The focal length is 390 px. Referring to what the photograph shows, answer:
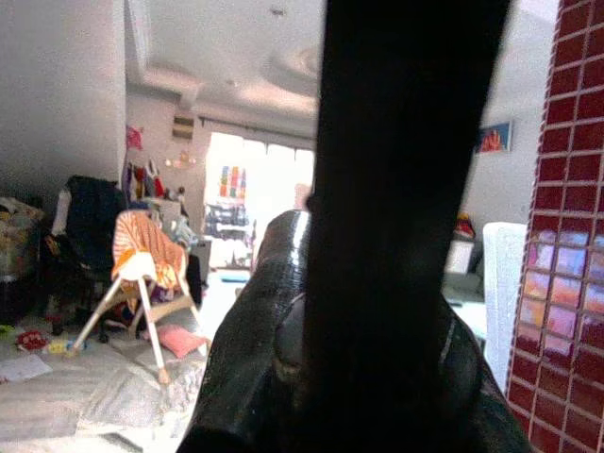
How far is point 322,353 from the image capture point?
0.204ft

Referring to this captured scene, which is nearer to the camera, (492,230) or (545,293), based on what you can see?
(545,293)

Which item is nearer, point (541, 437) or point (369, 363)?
point (369, 363)

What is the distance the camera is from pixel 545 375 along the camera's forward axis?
0.591 meters

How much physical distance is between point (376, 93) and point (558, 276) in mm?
671

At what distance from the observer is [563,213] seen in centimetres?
59.0

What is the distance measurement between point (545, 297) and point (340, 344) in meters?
0.673

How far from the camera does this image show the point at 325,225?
2.34 inches

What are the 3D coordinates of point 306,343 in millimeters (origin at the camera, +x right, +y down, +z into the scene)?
(0, 20, 64)

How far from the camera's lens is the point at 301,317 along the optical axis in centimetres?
6.7

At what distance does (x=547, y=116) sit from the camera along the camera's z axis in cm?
62.3

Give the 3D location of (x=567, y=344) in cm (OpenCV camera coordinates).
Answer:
(39.1, 18.1, 56.7)

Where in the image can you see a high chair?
[142, 274]

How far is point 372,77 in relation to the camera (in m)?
0.054

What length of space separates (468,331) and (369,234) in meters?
0.030

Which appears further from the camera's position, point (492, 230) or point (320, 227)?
point (492, 230)

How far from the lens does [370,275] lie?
58 mm

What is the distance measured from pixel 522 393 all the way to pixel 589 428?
0.352ft
